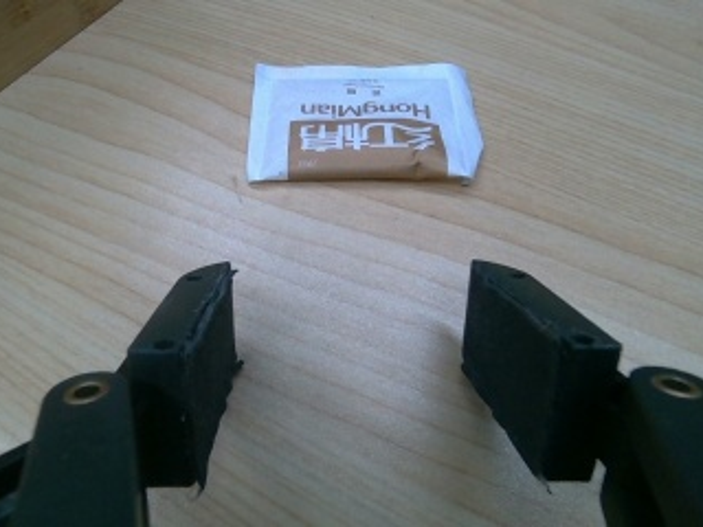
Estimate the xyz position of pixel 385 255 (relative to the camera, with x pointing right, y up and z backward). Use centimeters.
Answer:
(0.8, 0.2, -12.4)

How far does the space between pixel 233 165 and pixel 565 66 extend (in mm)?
119

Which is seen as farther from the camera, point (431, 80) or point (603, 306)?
point (431, 80)

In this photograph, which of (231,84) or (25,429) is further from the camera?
(231,84)

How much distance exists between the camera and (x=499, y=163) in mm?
144

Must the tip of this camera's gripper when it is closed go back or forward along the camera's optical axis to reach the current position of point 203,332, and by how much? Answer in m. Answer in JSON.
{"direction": "back", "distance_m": 0.043}

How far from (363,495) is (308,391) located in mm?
23

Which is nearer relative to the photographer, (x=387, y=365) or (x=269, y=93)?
(x=387, y=365)

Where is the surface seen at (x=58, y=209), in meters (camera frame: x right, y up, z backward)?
(-0.081, 0.015, -0.125)

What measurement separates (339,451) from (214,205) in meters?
0.072

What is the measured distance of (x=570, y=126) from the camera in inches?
6.07

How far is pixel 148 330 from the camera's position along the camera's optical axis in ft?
0.221

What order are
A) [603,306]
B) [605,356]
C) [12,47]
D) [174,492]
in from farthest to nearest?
[12,47], [603,306], [174,492], [605,356]

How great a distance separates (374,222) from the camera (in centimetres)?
13.0

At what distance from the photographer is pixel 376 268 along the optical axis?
12.2cm

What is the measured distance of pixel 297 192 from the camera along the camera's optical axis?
0.133 metres

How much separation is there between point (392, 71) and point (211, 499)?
13.4 cm

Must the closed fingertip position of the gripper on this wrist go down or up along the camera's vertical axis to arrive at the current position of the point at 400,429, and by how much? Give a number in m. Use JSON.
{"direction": "down", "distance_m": 0.029}

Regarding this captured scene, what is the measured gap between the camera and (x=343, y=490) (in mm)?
95

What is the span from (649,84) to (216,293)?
0.163 m

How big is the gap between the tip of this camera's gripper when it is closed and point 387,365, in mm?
19

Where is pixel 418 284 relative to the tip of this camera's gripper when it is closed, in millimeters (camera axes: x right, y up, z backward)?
(17, 1, -8)

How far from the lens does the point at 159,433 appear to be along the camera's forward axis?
64 millimetres

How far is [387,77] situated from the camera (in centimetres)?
15.4

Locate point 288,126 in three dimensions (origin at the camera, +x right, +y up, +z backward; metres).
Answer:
(-0.019, 0.041, -0.140)

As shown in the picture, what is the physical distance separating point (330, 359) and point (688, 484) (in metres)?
0.071

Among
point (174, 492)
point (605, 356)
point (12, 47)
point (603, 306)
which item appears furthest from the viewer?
point (12, 47)
